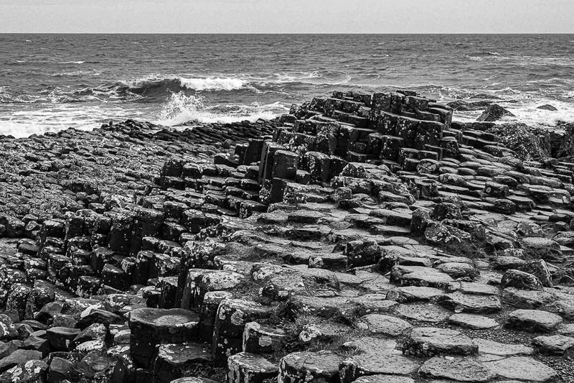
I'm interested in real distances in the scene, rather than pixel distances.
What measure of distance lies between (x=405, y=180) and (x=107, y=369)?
564cm

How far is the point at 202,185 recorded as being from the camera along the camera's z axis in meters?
13.6

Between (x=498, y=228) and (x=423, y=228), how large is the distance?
1307 millimetres

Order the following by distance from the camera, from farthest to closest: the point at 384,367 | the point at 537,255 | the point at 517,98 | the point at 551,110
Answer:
the point at 517,98 > the point at 551,110 > the point at 537,255 > the point at 384,367

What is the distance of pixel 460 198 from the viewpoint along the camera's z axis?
34.2ft

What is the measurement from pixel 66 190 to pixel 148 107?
25717 mm

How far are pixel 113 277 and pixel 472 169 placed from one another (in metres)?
6.25

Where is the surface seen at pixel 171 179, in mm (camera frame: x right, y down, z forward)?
(-2277, -241, 14062)

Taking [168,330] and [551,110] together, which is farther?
[551,110]

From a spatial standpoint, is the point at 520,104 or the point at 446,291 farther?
the point at 520,104

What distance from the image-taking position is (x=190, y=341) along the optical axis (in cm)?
652

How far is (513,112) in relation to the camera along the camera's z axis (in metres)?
29.8

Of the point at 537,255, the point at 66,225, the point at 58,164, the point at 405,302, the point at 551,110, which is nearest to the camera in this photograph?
the point at 405,302

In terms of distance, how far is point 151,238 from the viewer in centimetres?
1135

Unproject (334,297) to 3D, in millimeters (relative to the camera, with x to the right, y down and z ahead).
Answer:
(433, 964, 6457)

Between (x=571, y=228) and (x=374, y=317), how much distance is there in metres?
4.83

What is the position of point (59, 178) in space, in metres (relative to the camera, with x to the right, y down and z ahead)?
(-5.66, -0.32, 17.67)

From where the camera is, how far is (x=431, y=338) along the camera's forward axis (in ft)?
17.9

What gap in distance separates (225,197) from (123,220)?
5.76 ft

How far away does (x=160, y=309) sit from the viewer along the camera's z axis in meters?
7.11

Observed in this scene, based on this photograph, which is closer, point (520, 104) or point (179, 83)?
point (520, 104)

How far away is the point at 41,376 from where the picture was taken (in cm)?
772

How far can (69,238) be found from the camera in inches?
485
